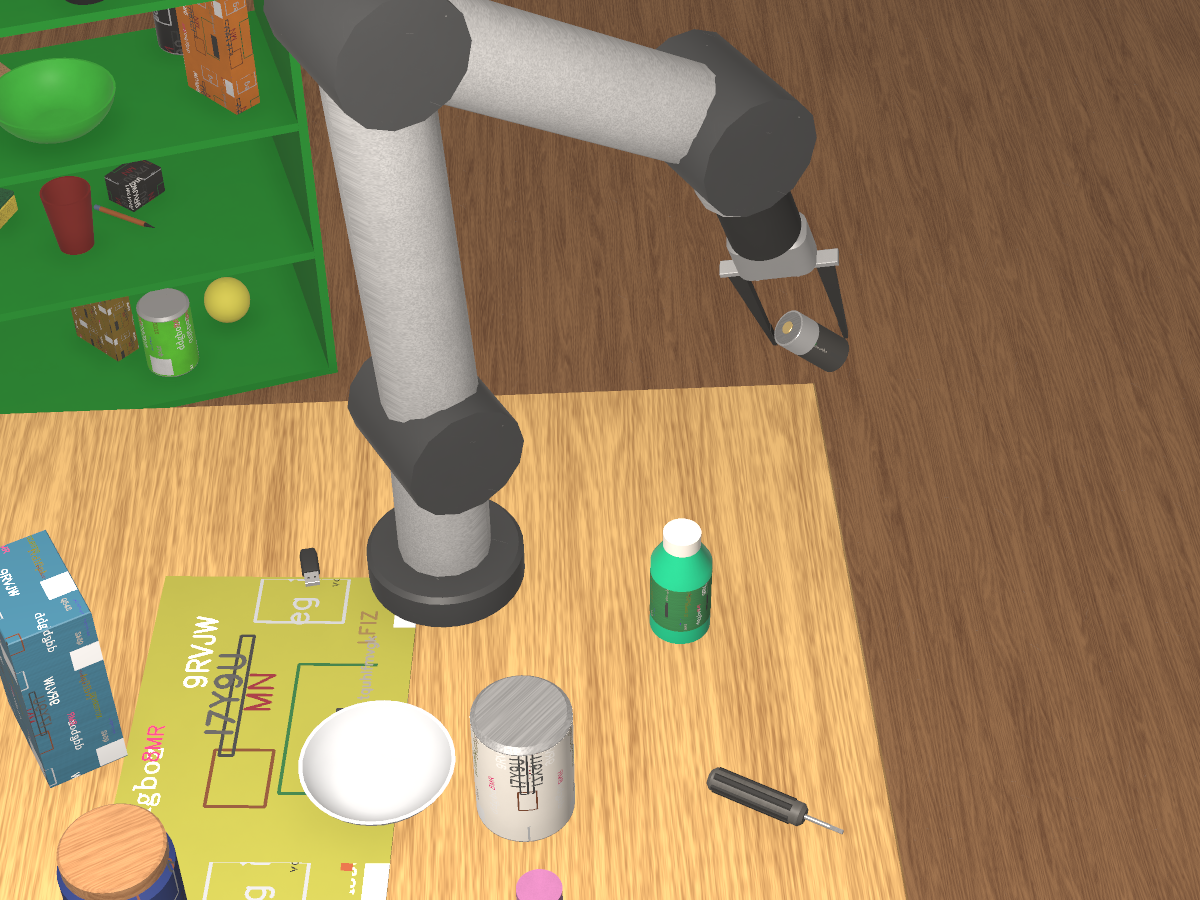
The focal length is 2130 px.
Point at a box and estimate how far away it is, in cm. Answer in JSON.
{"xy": [54, 663], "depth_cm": 153.6}
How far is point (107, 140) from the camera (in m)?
2.743
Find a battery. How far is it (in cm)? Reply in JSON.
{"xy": [811, 341], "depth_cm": 182.8}
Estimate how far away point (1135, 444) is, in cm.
294.6
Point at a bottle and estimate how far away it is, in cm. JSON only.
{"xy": [680, 584], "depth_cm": 167.0}
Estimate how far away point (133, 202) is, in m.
2.969
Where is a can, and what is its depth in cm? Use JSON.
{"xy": [523, 757], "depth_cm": 150.5}
